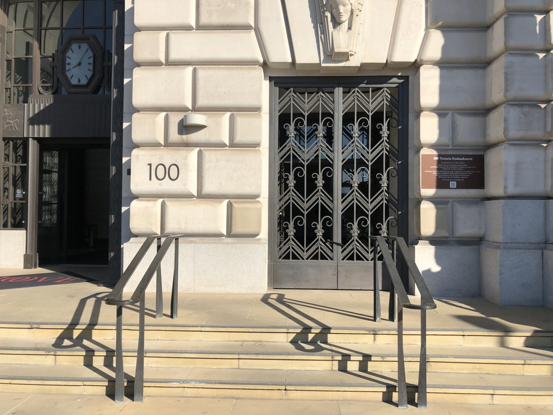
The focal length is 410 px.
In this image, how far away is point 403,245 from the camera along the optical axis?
14.5 ft

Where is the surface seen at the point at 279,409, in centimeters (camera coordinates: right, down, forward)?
(2, 173, 352)

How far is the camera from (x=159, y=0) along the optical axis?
6449 mm

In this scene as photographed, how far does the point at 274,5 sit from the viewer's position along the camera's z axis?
6383mm

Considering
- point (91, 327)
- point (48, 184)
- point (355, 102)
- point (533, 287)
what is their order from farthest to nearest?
point (48, 184), point (355, 102), point (533, 287), point (91, 327)

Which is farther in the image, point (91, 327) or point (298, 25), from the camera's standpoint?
point (298, 25)

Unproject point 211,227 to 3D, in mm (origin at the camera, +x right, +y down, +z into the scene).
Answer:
(-1015, 316, 6391)

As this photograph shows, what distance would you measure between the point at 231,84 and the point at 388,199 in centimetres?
312

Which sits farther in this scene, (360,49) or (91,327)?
(360,49)

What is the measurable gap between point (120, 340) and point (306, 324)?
201 cm

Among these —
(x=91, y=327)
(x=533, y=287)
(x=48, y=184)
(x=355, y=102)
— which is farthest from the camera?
(x=48, y=184)

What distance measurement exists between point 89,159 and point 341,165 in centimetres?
928

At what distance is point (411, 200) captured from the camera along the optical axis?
6.57m

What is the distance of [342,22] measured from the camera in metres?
6.23

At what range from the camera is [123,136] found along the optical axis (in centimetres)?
677

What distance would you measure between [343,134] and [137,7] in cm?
384

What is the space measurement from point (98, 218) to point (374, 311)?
1107 centimetres

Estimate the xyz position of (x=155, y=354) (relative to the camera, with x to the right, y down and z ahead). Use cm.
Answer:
(-123, 150, 420)

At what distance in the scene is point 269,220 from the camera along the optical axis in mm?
6781

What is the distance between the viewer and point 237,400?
3.70 meters

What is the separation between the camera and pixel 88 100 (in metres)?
8.30

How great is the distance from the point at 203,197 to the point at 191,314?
6.72ft

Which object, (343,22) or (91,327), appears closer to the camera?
(91,327)
